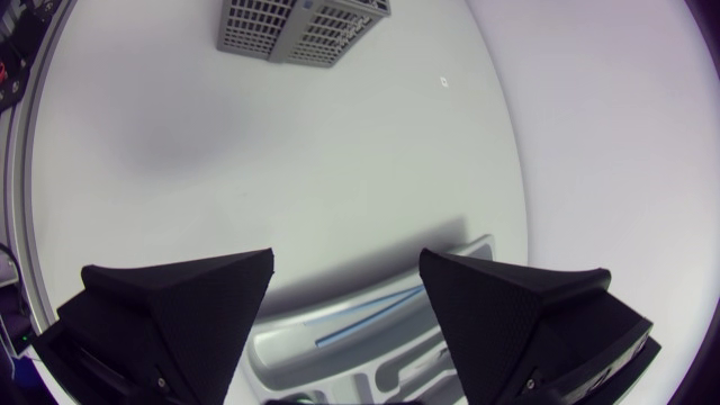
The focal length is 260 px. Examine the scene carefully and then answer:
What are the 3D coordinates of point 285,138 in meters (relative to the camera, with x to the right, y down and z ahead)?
(-0.067, -0.053, 0.257)

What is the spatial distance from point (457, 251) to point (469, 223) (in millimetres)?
127

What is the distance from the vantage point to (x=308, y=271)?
0.255 m

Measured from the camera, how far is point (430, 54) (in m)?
0.397

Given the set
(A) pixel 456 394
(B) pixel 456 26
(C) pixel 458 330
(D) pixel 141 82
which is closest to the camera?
(C) pixel 458 330

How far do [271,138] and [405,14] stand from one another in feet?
1.161

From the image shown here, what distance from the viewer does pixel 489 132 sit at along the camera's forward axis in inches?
18.21

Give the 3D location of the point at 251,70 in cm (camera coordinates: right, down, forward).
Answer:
(-10.7, -13.1, 24.4)

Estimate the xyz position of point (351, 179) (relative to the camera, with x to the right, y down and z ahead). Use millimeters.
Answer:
(2, -12, 291)

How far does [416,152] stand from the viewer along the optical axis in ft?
1.138

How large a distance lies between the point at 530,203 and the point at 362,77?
52.4 centimetres

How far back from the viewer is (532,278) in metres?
0.047

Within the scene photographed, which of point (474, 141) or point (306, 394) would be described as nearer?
point (306, 394)

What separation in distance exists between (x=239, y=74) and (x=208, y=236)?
0.170 meters

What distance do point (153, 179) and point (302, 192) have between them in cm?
15.3

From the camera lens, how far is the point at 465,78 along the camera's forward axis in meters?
0.444

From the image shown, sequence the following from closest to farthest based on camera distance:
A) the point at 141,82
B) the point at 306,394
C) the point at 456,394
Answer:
1. the point at 141,82
2. the point at 306,394
3. the point at 456,394

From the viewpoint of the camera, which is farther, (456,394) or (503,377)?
(456,394)

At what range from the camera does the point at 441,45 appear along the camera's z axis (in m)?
0.421

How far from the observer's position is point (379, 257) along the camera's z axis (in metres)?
0.299

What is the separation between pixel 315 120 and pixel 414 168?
0.493 feet

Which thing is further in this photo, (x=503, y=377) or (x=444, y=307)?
(x=444, y=307)

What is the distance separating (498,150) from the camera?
475 mm
